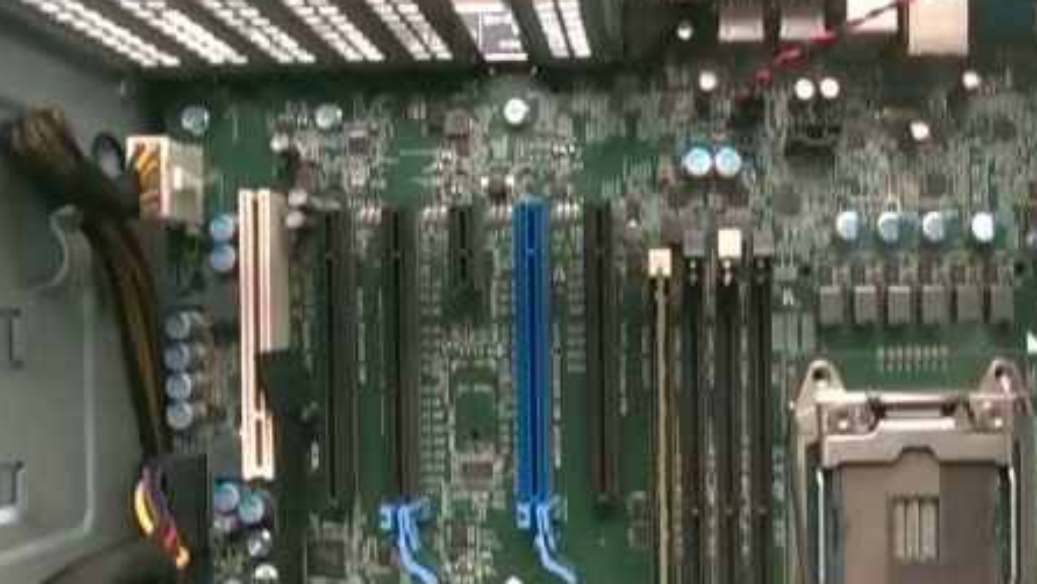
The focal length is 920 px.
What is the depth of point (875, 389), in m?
0.282
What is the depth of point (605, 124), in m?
0.283
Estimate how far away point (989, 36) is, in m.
0.280
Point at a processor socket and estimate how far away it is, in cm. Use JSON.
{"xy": [917, 568], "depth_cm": 28.0}
